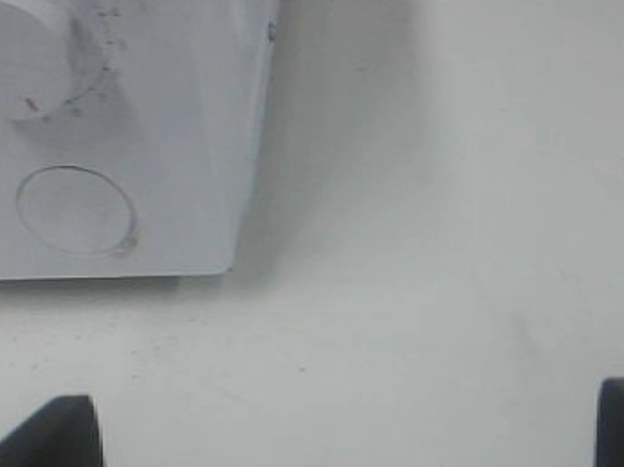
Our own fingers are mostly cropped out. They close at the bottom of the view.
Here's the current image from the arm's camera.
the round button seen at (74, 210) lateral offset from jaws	Left by 76mm.
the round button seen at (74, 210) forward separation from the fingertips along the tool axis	159mm.
